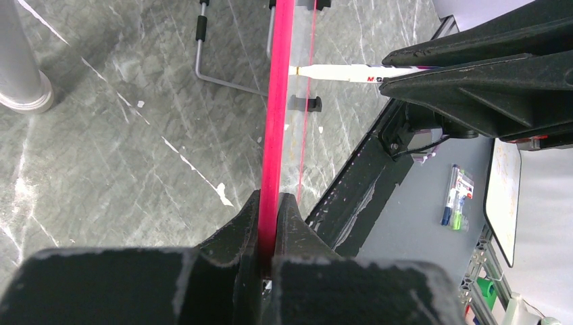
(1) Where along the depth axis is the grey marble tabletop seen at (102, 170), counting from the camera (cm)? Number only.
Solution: 27.6
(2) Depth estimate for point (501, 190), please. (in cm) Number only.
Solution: 79.2
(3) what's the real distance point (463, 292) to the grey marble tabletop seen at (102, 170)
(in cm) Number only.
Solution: 82.8
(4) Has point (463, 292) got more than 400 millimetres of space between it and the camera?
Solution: Yes.
